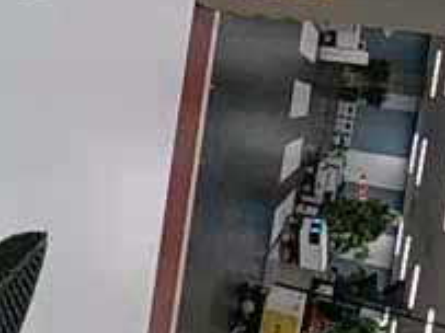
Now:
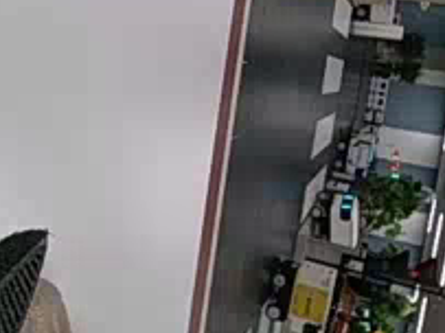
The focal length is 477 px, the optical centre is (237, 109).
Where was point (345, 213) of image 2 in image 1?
[314, 237]
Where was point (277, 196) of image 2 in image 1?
[246, 221]
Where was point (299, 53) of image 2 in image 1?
[266, 78]
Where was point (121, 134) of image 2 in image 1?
[73, 159]
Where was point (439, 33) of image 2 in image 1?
[404, 59]
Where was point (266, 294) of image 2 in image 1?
[235, 321]
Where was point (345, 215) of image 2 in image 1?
[314, 239]
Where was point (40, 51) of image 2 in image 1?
out of view
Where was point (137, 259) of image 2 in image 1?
[89, 284]
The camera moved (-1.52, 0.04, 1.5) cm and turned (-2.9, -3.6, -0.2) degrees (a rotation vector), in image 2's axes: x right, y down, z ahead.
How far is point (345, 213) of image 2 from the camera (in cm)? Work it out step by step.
Same point in image 1: (314, 237)
Lens distortion: small
Corrected for the turn = (314, 237) rotated by (2.9, 3.6, 0.2) degrees = (344, 213)
Parallax in x = 344 - 345 = -1 px, too small to triangulate
Depth ≈ 723.3 cm
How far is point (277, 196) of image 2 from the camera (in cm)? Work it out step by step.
Same point in image 1: (246, 221)
Lens distortion: small
Corrected for the turn = (246, 221) rotated by (2.9, 3.6, 0.2) degrees = (275, 196)
Parallax in x = 275 - 277 = -2 px, too small to triangulate
Depth ≈ 508.5 cm
